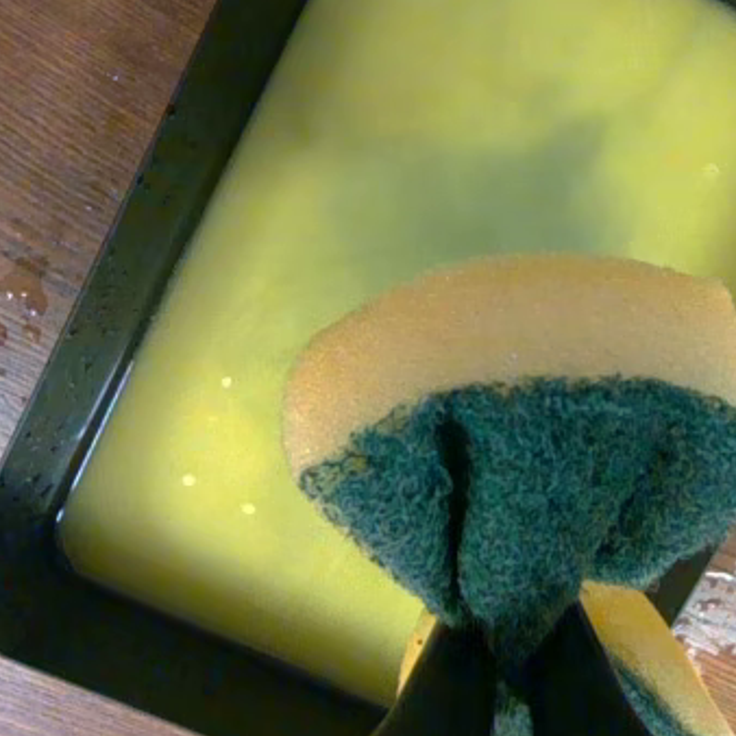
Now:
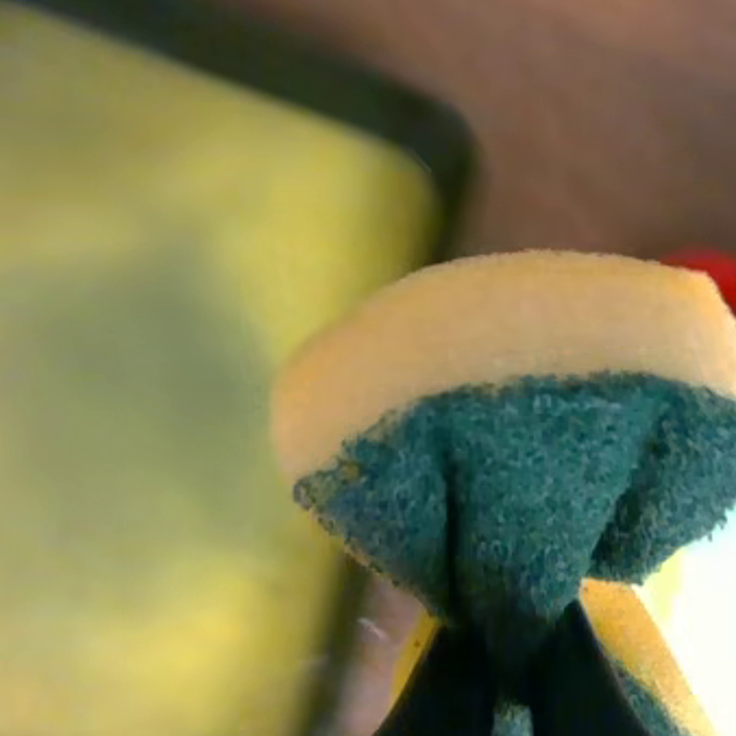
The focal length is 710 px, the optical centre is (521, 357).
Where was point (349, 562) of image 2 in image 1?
hidden
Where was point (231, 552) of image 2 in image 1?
hidden
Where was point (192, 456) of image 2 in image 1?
hidden
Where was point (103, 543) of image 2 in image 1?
hidden
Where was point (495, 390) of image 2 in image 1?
moved
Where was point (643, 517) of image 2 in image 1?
on the gripper
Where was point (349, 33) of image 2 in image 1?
out of view
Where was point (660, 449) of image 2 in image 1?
on the gripper
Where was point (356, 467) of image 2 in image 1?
on the gripper
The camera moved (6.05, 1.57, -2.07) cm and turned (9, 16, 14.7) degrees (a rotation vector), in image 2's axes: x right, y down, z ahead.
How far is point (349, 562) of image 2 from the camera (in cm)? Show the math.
Match in image 1: hidden, so can't triangulate
Depth by eye ≈ 25.8 cm
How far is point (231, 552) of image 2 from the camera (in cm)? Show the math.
Match in image 1: hidden, so can't triangulate
Depth by eye ≈ 24.4 cm
